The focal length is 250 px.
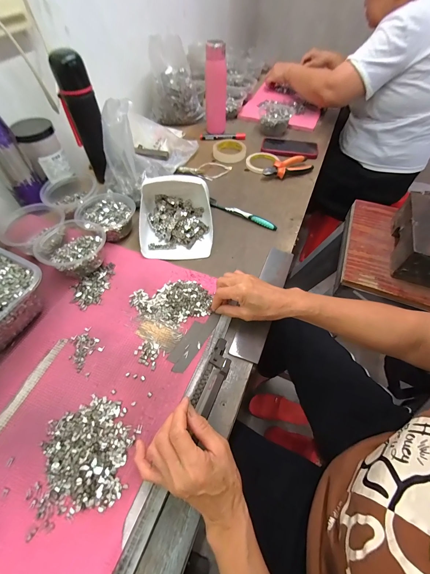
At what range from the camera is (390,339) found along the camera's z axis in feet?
1.190

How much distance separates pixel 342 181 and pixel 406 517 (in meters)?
1.072

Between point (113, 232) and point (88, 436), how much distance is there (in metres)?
0.362

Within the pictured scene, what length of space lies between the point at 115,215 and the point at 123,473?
445 mm

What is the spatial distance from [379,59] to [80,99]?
84.4 centimetres

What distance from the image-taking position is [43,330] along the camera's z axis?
1.368 ft

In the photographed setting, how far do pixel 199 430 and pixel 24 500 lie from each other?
0.721 feet

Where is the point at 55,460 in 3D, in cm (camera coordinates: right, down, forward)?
(-19.6, 21.3, 30.9)

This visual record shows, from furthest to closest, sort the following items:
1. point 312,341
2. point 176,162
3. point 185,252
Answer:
point 176,162 > point 312,341 > point 185,252

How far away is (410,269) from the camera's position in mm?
507

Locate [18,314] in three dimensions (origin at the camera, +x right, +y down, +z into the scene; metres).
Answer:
(-0.296, 0.042, 0.381)

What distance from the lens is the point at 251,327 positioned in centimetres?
42.7

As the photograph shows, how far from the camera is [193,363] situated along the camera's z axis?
38.9 cm

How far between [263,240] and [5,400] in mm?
520

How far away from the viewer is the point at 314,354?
0.582 m

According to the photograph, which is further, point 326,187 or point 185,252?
point 326,187

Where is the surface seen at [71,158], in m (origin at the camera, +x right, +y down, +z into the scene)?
(-0.381, -0.341, 0.672)

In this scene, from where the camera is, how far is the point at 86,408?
1.137 feet

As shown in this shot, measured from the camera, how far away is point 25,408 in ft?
1.152

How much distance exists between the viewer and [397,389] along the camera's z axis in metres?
0.629

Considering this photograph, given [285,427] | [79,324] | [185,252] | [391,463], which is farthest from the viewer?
[285,427]

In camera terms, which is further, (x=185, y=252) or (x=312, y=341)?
(x=312, y=341)

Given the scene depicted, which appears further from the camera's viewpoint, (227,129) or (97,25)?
(227,129)
